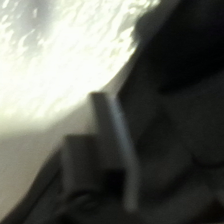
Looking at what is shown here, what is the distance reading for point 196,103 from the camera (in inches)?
7.02

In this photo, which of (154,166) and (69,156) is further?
(154,166)

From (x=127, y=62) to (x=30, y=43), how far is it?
0.115ft

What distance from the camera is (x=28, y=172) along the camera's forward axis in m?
0.20

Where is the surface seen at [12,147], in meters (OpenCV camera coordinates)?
(-0.039, 0.014, 0.192)

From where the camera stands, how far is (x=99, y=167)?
0.12 metres

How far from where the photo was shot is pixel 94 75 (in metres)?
0.18

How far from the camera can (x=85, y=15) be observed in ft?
0.55

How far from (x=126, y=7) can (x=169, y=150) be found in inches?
2.13

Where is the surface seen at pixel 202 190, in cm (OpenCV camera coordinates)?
(3.3, 2.9, 19.1)

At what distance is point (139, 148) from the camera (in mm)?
184

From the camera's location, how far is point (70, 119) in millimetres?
189

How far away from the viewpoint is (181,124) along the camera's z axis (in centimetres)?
18.1

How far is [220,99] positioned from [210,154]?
0.068 feet

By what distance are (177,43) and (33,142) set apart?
0.217 feet

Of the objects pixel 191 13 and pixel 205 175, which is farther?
pixel 205 175

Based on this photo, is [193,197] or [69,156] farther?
[193,197]

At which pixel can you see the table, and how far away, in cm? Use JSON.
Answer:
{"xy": [35, 67], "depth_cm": 17.4}
